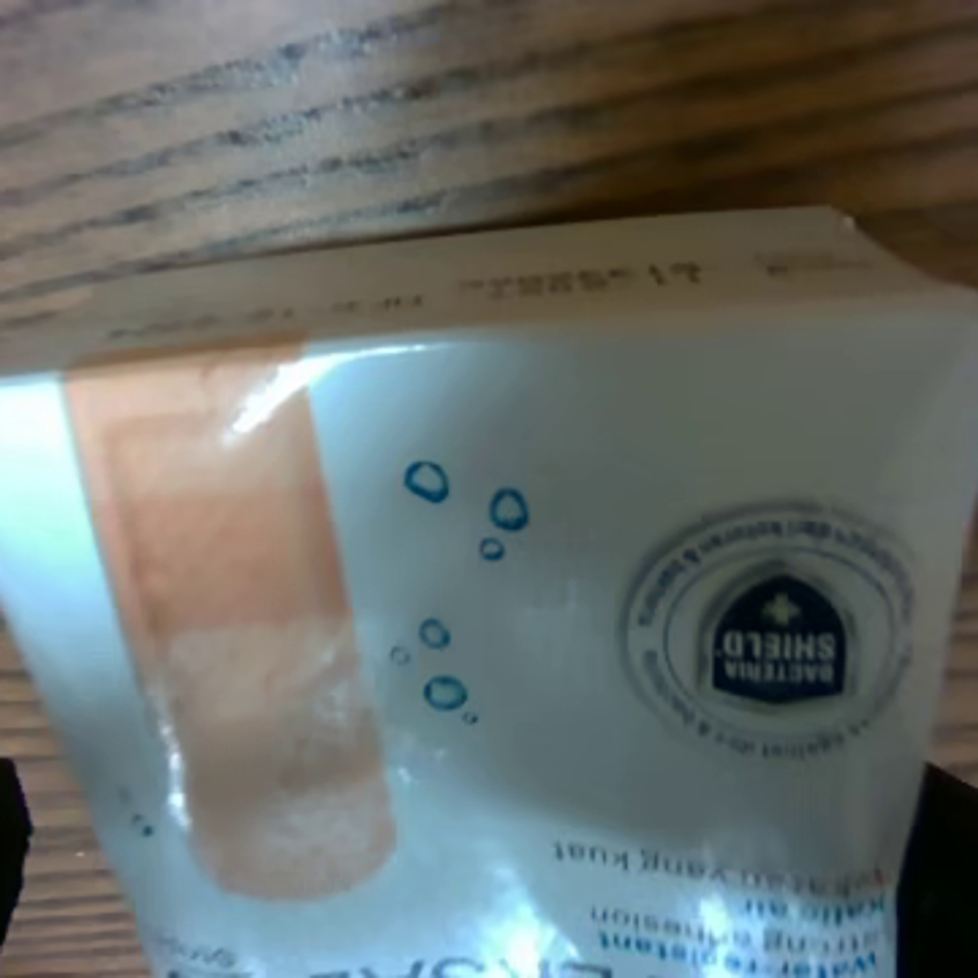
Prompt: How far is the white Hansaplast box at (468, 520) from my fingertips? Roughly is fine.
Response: 4 cm

